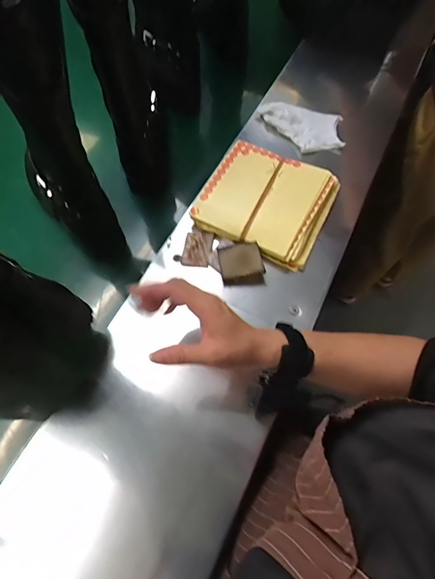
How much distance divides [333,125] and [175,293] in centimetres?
45.4

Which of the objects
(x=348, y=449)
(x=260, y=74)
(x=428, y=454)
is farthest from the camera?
(x=260, y=74)

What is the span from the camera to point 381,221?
0.827 m

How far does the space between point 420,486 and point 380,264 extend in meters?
0.932

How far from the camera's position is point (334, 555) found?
0.203 metres

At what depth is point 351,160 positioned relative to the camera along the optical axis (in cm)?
107.9

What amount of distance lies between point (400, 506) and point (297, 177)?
0.453 meters

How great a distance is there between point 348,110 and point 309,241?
0.608m

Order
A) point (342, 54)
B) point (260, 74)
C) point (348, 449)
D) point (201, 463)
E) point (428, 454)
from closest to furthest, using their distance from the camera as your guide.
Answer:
point (428, 454) < point (348, 449) < point (201, 463) < point (342, 54) < point (260, 74)

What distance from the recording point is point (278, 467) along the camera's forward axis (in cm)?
41.1

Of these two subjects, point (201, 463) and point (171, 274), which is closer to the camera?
point (171, 274)

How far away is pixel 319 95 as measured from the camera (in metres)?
0.999

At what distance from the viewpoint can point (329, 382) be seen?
0.398m

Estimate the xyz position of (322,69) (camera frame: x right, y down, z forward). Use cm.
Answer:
(26.8, -56.3, 88.8)

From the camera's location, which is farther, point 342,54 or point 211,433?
point 342,54

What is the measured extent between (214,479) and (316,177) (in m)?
0.538

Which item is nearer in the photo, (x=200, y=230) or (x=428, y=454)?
(x=428, y=454)

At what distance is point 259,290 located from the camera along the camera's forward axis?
49.9cm

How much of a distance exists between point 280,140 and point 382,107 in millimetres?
436

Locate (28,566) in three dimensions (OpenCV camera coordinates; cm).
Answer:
(-34.5, 50.5, 63.3)

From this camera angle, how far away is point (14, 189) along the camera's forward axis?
1.827 feet

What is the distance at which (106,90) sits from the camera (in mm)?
464

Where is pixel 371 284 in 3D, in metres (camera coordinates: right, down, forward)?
(0.516, -0.018, 1.168)
